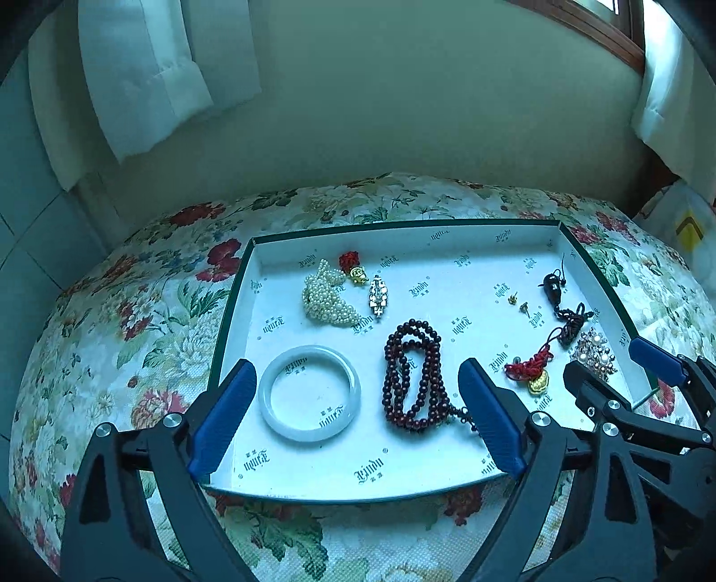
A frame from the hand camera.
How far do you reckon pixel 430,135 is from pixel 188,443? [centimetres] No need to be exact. My estimate is 48 cm.
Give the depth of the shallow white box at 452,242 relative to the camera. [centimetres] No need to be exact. 26 cm or so.
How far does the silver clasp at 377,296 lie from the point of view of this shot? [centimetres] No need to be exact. Approximately 23 cm.
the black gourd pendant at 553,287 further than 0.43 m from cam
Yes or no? No.
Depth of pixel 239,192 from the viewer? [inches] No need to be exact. 17 in.
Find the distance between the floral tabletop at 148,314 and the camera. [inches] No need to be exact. 9 in.
